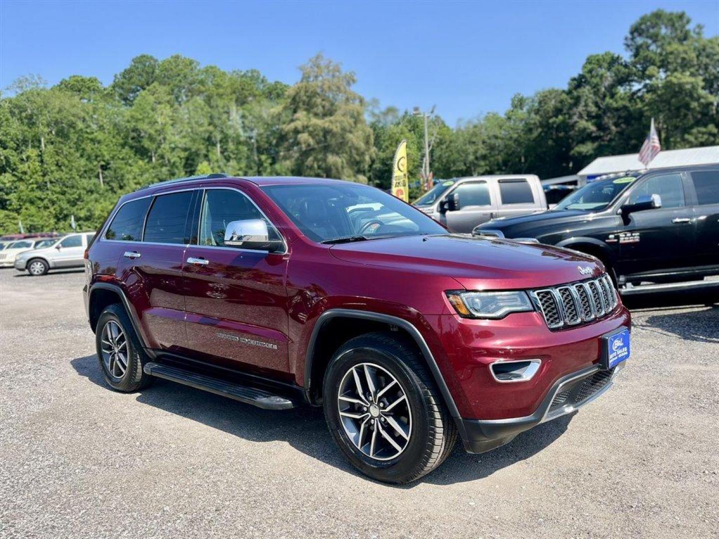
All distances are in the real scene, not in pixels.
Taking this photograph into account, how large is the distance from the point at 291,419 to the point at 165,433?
3.16 ft

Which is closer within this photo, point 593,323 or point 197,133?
point 593,323

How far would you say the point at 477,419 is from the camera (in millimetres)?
3039

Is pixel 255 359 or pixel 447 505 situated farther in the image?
pixel 255 359

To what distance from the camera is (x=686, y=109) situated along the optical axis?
51.9 meters

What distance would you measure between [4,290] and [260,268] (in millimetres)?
17672

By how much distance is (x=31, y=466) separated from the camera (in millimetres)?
3934

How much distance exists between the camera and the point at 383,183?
226ft

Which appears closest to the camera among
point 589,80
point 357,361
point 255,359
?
point 357,361

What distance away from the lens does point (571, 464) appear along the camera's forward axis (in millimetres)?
3602

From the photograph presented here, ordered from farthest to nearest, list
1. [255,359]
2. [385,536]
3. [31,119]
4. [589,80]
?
[589,80] → [31,119] → [255,359] → [385,536]

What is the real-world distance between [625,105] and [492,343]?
67.2 meters

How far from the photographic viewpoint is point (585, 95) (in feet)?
210

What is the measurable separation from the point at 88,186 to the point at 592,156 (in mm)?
50453

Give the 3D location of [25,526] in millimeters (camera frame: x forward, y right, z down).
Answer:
(3139, -1816, 1398)

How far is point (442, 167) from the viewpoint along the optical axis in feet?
249

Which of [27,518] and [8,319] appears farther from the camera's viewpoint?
[8,319]

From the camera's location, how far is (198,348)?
452 cm

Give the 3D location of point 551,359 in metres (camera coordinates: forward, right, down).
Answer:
(3.07, 1.02, 0.48)

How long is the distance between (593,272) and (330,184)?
2139 mm

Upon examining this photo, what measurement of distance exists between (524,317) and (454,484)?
1124 mm

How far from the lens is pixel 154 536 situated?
9.72 ft

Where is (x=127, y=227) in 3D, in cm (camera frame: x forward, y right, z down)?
(550, -221, -40)
